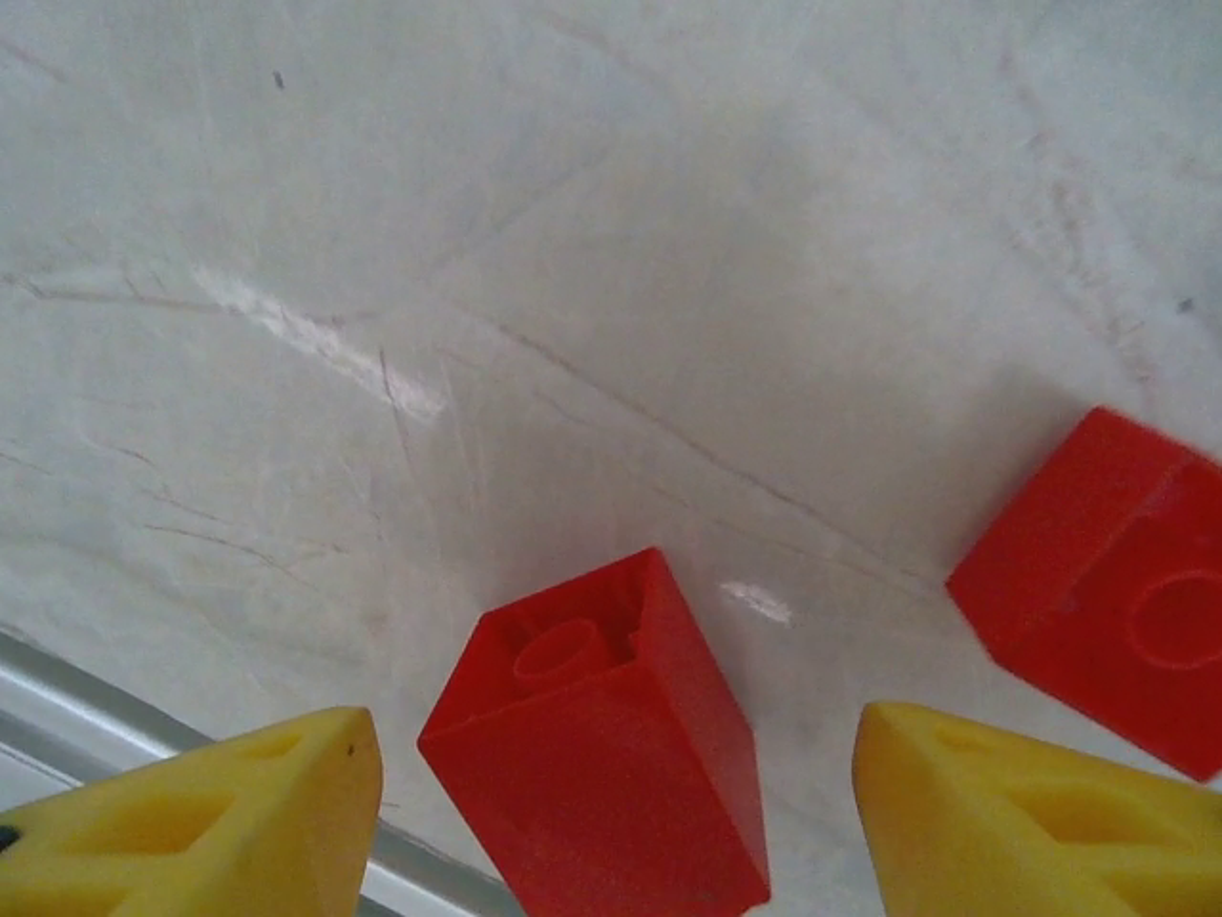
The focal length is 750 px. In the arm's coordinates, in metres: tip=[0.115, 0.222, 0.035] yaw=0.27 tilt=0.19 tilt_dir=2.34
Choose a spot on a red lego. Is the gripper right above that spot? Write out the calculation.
Red lego: at (602, 734)
Going straight down, the gripper lands at: (614, 744)
Offset right in the picture ≈ -0.001 m
Offset up in the picture ≈ 0.003 m
Picture right, in the arm's axes = (cos(yaw), sin(yaw)) = (cos(0.27), sin(0.27)) = (0.964, 0.267)
Picture up, in the arm's axes = (-sin(yaw), cos(yaw)) = (-0.267, 0.964)
Move = offset right × picture right + offset up × picture up = -0.001 × (0.964, 0.267) + 0.003 × (-0.267, 0.964) = (-0.002, 0.003) m
New position = tip + move = (0.115, 0.222) + (-0.002, 0.003) = (0.113, 0.225) m
Length of the move = √((-0.002)² + 0.003²) = 0.004 m
Lined up (within 0.02 m)? 0.004 < 0.02, so yes
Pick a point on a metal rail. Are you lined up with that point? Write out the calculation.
Metal rail: at (77, 709)
Going straight down, the gripper lands at: (614, 744)
Offset right in the picture ≈ -0.102 m
Offset up in the picture ≈ -0.020 m, after correcting for the viewing angle (in raw pixels, the point is above the landing spot)
Picture right, in the arm's axes = (cos(yaw), sin(yaw)) = (cos(0.27), sin(0.27)) = (0.964, 0.267)
Picture up, in the arm's axes = (-sin(yaw), cos(yaw)) = (-0.267, 0.964)
Move = offset right × picture right + offset up × picture up = -0.102 × (0.964, 0.267) + (-0.020) × (-0.267, 0.964) = (-0.093, -0.047) m
New position = tip + move = (0.115, 0.222) + (-0.093, -0.047) = (0.022, 0.175) m
Length of the move = √((-0.093)² + (-0.047)²) = 0.104 m
Lined up (within 0.02 m)? 0.104 ≥ 0.02, so no
